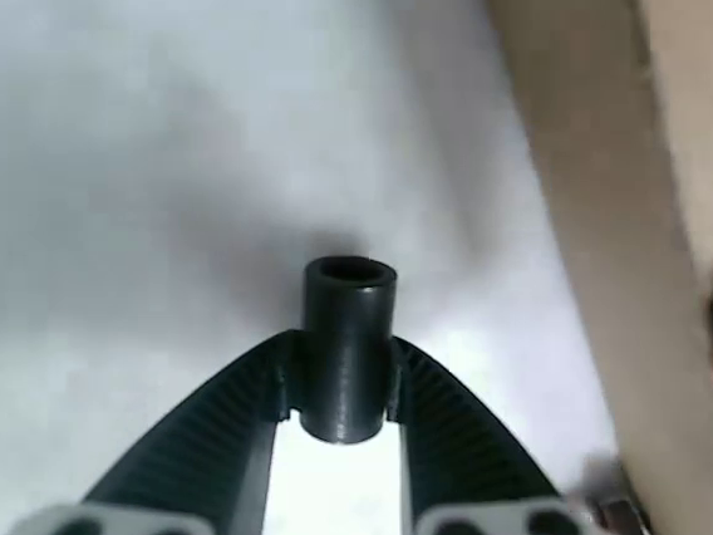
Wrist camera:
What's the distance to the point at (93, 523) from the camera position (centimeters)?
7.5 centimeters
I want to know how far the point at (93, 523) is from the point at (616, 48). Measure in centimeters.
9.0 centimeters
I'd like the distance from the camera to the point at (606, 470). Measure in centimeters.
14.1 centimeters
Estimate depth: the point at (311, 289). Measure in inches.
4.2 inches
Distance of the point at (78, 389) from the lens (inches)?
5.0 inches
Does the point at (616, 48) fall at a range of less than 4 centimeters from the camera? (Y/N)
N
